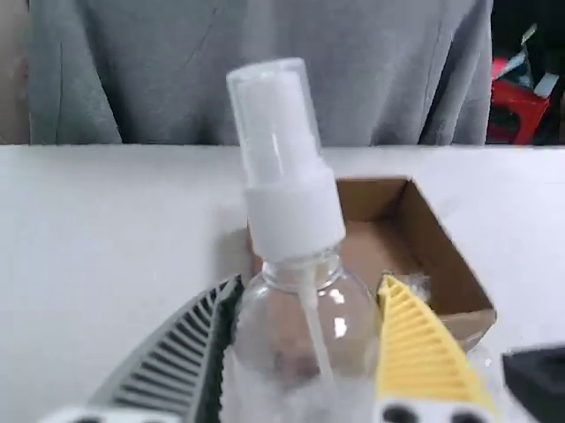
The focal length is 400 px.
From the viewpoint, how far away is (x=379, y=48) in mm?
481

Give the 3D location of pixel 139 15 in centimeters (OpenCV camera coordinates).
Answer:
(-15.5, -21.5, 42.9)

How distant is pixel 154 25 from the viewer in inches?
17.24

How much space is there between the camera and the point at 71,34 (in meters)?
0.438

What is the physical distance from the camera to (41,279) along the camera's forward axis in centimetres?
33.0

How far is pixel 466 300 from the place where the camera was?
322 mm

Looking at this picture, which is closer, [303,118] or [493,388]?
[303,118]

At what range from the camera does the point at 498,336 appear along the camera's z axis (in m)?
0.337

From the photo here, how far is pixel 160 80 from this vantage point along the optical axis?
0.482 meters

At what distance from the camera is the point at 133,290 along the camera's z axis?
328 mm

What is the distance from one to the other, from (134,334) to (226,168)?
233 mm

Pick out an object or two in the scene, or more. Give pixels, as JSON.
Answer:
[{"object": "clear bottle", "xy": [296, 338]}]

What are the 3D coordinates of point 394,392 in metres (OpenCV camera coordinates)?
(0.023, 0.036, 0.082)

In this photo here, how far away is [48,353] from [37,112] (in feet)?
1.098

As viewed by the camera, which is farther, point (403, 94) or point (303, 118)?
point (403, 94)

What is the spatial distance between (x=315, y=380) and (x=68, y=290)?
28.4 cm

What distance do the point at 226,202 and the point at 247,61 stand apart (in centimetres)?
17.7

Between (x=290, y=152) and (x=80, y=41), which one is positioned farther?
(x=80, y=41)
